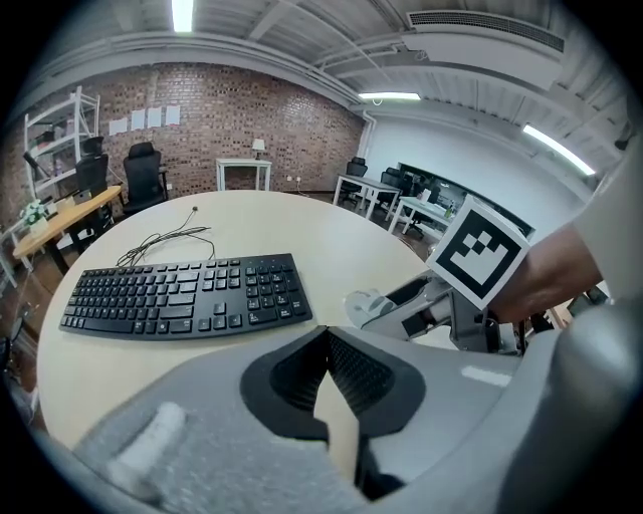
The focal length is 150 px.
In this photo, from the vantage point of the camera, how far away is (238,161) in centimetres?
195.5

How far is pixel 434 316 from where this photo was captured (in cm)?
12.6

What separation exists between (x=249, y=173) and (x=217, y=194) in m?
2.52

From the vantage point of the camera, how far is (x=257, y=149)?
2137mm

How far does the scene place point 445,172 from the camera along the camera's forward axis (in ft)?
8.90

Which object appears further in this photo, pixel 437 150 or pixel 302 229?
pixel 437 150

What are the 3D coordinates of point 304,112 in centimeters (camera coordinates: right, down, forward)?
(-39.8, -287.3, 244.3)

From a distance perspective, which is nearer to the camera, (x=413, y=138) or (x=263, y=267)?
(x=263, y=267)

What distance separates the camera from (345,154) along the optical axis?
374.6cm

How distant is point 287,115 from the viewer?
2295 mm

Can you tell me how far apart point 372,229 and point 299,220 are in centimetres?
26.7

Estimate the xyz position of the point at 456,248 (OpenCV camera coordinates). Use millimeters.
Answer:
(107, -3, 100)

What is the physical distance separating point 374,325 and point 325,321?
6.9 centimetres

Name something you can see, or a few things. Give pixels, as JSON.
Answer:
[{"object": "keyboard", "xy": [181, 295]}]

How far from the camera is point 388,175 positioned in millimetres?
3325

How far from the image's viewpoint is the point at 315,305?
222 millimetres

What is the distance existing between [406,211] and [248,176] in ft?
10.77

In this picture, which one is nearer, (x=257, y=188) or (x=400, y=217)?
(x=257, y=188)
